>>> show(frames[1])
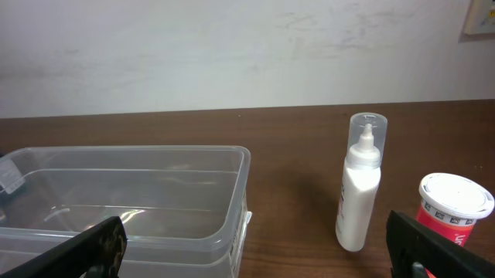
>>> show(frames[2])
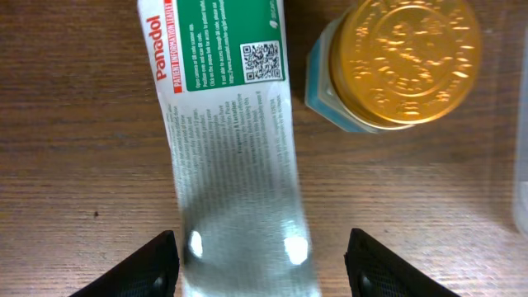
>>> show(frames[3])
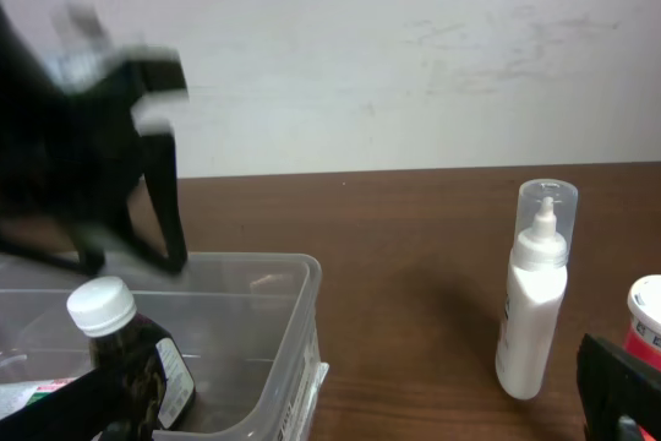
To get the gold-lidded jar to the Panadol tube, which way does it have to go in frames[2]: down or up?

down

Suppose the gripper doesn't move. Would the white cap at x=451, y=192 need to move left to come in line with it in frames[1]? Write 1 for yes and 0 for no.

1

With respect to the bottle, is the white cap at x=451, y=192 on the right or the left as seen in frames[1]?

right

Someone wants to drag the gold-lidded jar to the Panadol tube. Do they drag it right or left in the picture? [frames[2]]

left

